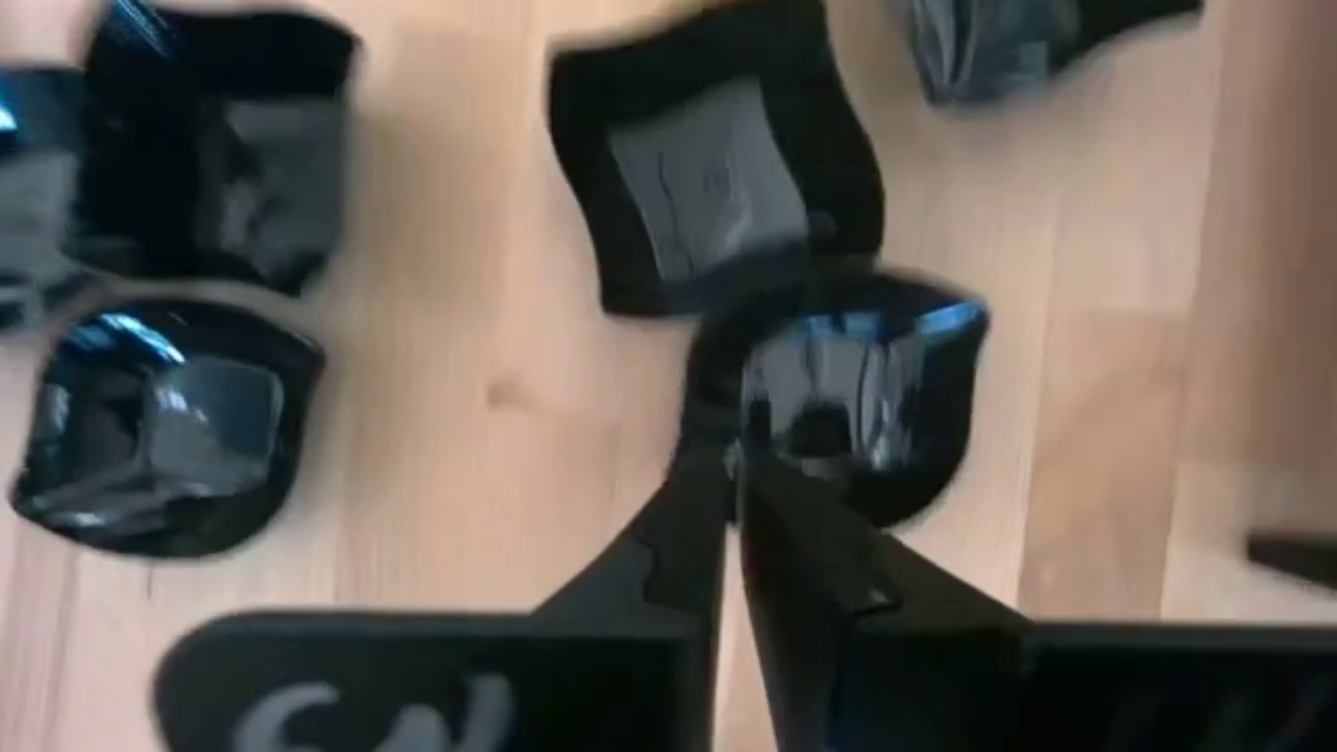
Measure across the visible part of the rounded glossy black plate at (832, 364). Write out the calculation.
Physical size ≈ 9.4 cm
Edge pixels: (697, 340), (970, 425)
Apparent size = √((970 - 697)² + (425 - 340)²) = 286 px
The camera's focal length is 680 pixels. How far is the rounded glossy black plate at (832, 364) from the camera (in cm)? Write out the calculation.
Distance = focal length · physical size / apparent size = 680 · 9.4 / 286 = 22.3 cm
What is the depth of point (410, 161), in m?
0.254
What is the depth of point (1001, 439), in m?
0.245
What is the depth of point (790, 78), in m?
0.224
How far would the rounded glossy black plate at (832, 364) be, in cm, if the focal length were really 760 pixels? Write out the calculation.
Distance = focal length · physical size / apparent size = 760 · 9.4 / 286 = 25.0 cm
